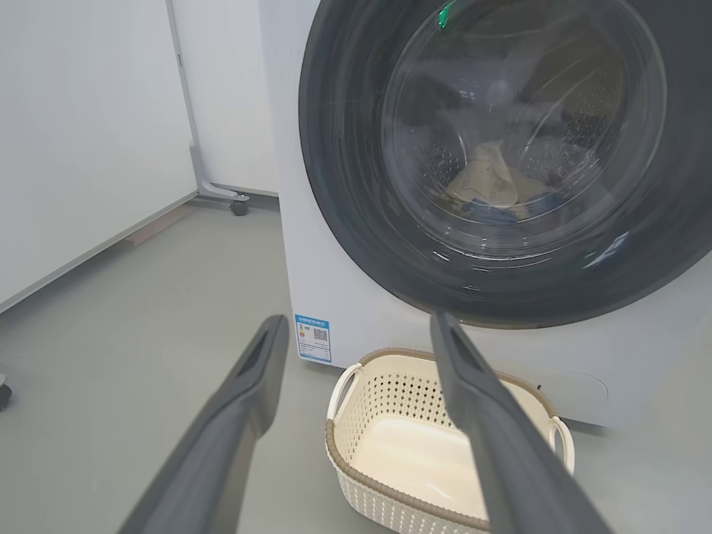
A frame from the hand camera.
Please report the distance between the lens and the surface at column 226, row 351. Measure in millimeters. About 612 mm
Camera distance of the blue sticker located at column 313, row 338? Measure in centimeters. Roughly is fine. About 64 cm
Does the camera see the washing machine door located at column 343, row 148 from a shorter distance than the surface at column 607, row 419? Yep
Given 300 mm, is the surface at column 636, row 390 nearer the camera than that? Nope
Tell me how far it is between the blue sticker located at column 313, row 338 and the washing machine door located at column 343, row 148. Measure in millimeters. About 344 mm
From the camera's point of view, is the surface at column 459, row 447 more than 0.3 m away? Yep
